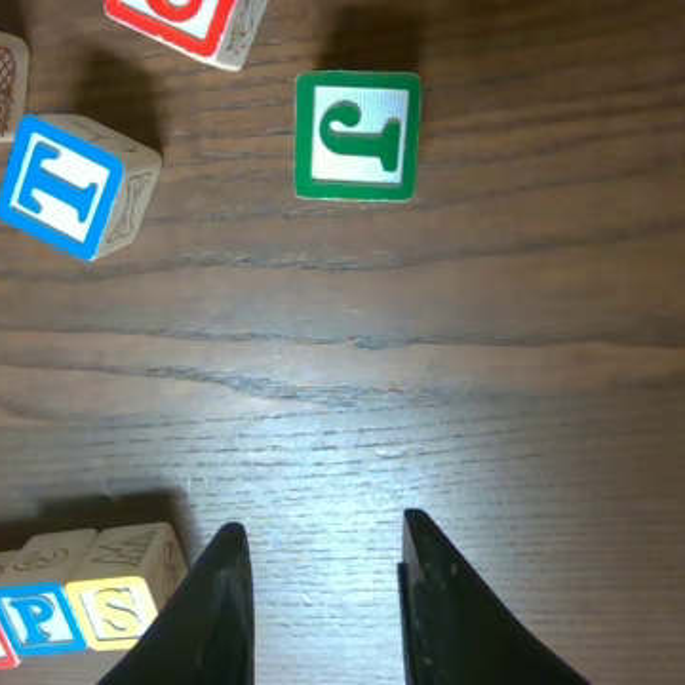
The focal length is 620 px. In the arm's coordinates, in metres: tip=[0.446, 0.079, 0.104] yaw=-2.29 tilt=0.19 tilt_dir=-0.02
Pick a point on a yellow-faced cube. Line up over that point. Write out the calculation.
Yellow-faced cube: at (128, 577)
Where the gripper would land: (349, 351)
Gap right in the image ≈ -0.070 m
Gap up in the image ≈ -0.075 m
Image right, in the arm's axes = (cos(yaw), sin(yaw)) = (cos(-2.29), sin(-2.29)) = (-0.659, -0.752)
Image up, in the arm's axes = (-sin(yaw), cos(yaw)) = (0.752, -0.659)
Move = gap right * image right + gap up * image up = -0.070 * (-0.659, -0.752) + (-0.075) * (0.752, -0.659) = (-0.010, 0.102) m
New position = tip + move = (0.446, 0.079) + (-0.010, 0.102) = (0.436, 0.181) m
Distance to move = sqrt((-0.010)^2 + 0.102^2) = 0.102 m
Lined up to begin with (within 0.02 m)? 0.102 >= 0.02, so no
